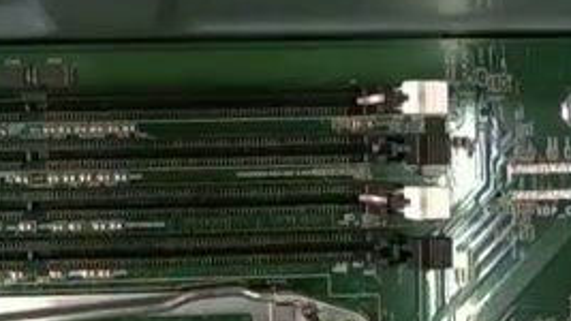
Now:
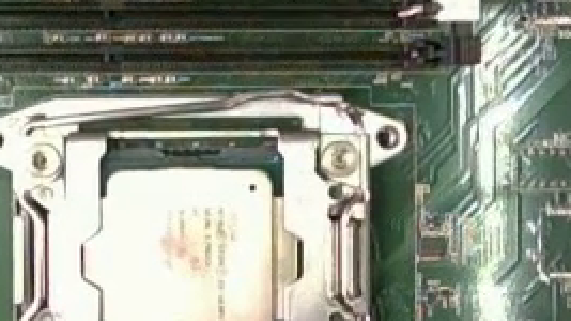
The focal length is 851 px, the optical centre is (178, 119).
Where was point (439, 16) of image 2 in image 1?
[406, 210]
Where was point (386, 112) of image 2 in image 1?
[346, 303]
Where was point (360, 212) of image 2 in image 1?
out of view
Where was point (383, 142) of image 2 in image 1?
out of view
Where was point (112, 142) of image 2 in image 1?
out of view
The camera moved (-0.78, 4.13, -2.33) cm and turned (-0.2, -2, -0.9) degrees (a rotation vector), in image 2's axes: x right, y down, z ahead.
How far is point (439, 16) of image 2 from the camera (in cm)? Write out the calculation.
Same point in image 1: (406, 210)
Lens distortion: small
Corrected for the turn = (406, 210) rotated by (0.2, 2, 0.9) degrees = (437, 212)
Shift in y = 212 - 16 = 196 px
Pixels from centre = 212 - 119 = 93 px
Depth = (focal length × move down - pixels from centre × move ahead) / shift = (851 × 4.13 - 93 × (-2.33)) / 196 = (3514.63 - (-216.69)) / 196 = 3731.32 / 196 = 19.0 cm
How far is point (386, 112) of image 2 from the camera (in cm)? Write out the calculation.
Same point in image 1: (346, 303)
Lens distortion: small
Corrected for the turn = (346, 303) rotated by (0.2, 2, 0.9) degrees = (374, 304)
Shift in y = 304 - 112 = 192 px
Pixels from centre = 304 - 119 = 185 px
Depth = (focal length × move down - pixels from centre × move ahead) / shift = (851 × 4.13 - 185 × (-2.33)) / 192 = (3514.63 - (-431.05)) / 192 = 3945.68 / 192 = 20.6 cm
